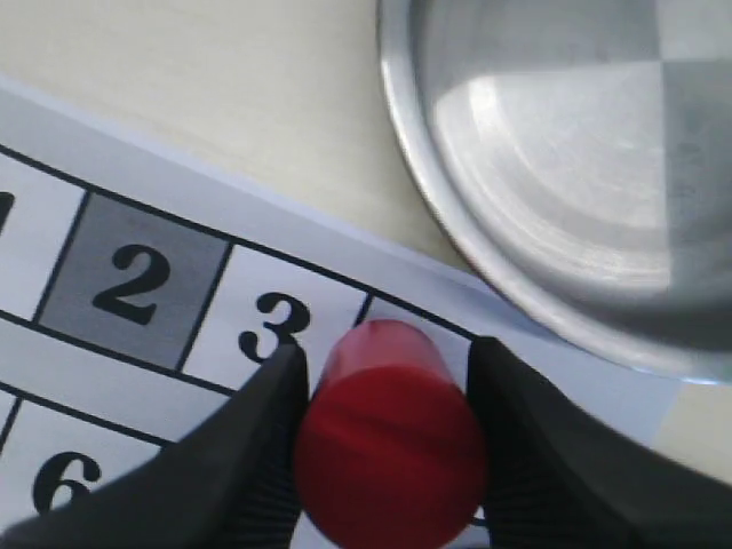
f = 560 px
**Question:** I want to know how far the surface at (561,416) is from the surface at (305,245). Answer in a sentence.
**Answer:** They're about 0.107 m apart.

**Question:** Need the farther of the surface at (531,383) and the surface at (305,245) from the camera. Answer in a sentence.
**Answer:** I think the surface at (305,245).

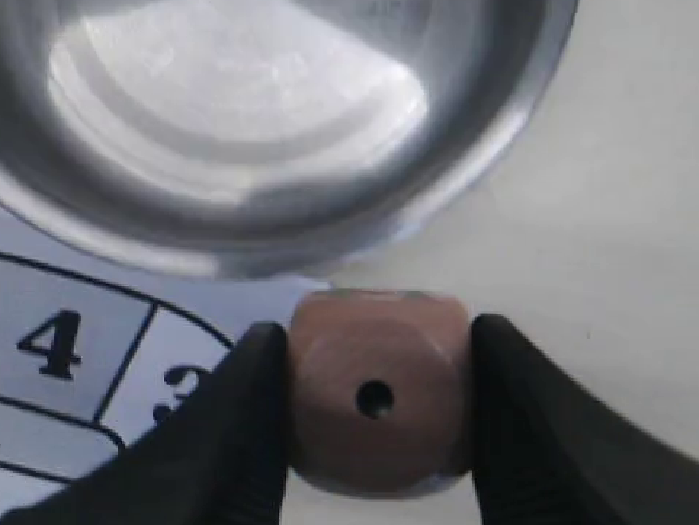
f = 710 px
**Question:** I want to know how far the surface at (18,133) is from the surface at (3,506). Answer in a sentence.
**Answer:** They're about 0.118 m apart.

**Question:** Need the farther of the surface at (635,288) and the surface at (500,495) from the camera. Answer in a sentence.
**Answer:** I think the surface at (635,288).

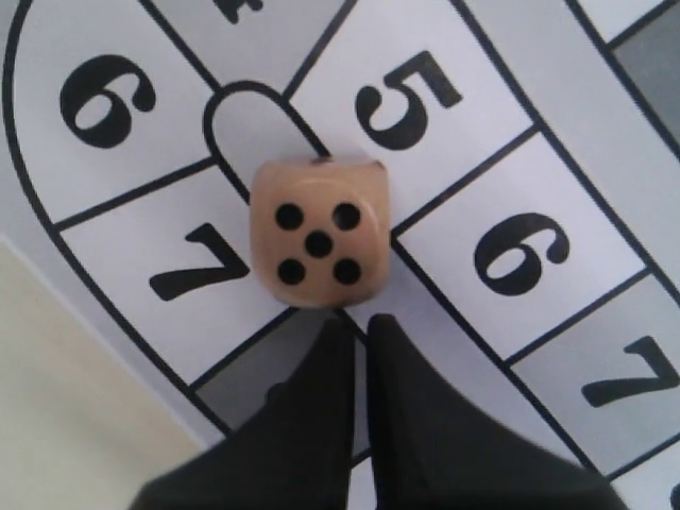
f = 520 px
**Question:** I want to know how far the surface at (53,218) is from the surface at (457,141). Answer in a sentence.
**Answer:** They're about 0.104 m apart.

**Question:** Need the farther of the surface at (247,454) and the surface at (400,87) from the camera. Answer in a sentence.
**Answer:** I think the surface at (400,87).

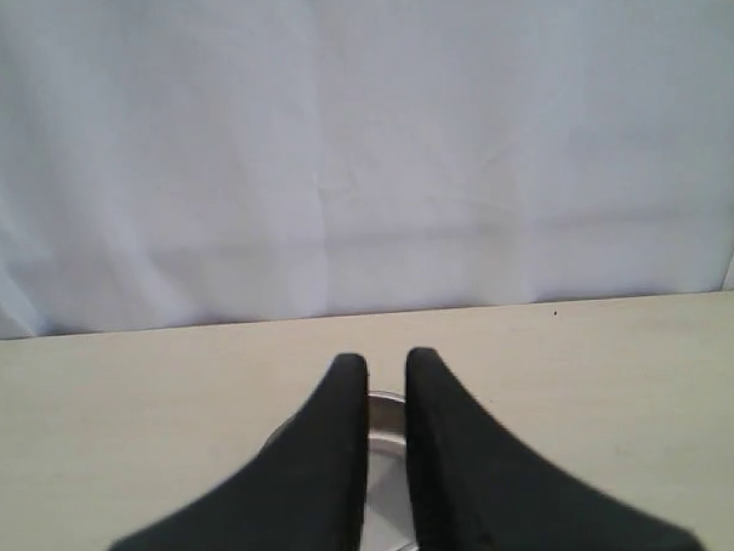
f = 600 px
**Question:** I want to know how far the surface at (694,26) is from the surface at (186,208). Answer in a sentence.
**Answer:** They're about 0.552 m apart.

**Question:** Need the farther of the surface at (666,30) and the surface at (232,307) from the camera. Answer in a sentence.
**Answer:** I think the surface at (232,307).

